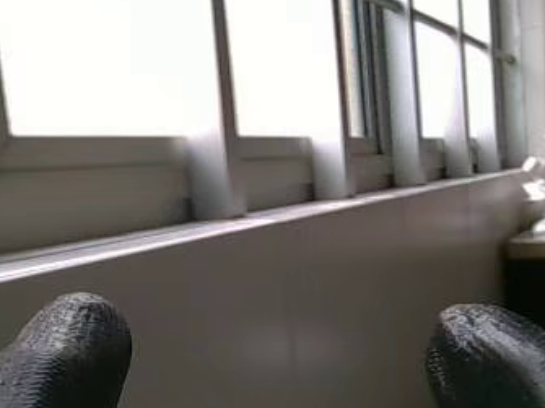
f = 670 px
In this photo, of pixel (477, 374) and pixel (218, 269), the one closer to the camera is pixel (477, 374).
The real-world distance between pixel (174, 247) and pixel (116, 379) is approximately 202 mm.
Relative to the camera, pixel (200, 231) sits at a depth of 342 mm.
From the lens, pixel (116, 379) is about 95 mm away.
